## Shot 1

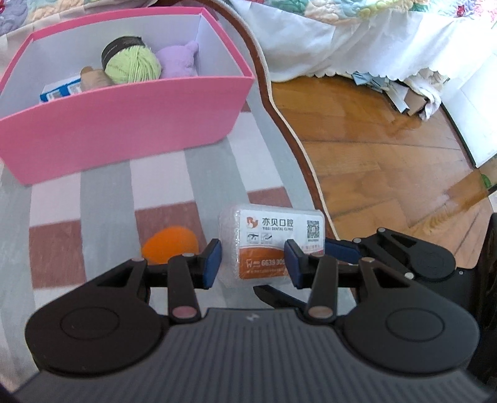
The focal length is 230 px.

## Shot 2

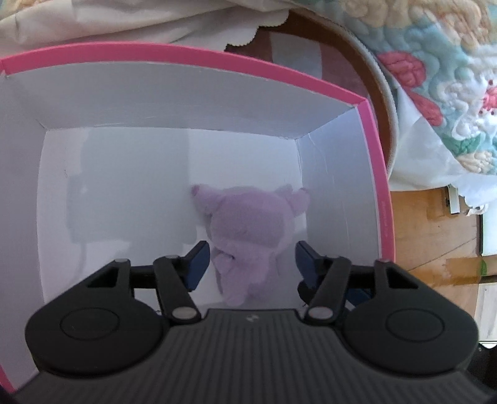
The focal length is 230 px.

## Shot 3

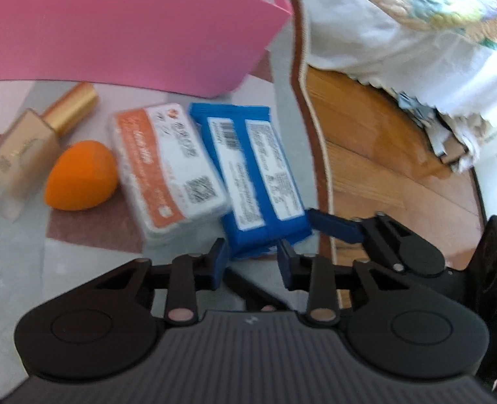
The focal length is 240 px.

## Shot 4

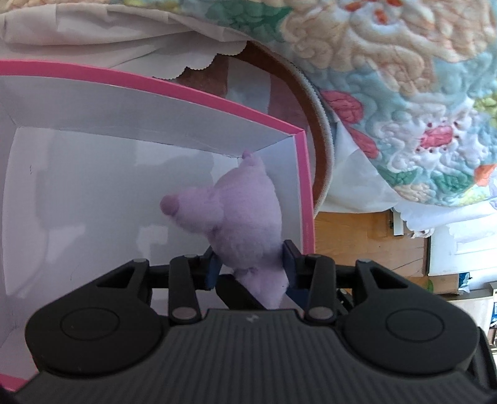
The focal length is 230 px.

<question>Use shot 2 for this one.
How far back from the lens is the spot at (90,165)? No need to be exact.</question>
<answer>Around 166 mm</answer>
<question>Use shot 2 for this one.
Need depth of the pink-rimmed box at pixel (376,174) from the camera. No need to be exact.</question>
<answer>Around 170 mm</answer>
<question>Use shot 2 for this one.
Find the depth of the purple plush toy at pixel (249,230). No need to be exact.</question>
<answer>Around 199 mm</answer>
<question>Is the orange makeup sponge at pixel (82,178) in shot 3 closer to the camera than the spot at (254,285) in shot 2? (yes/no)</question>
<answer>Yes</answer>
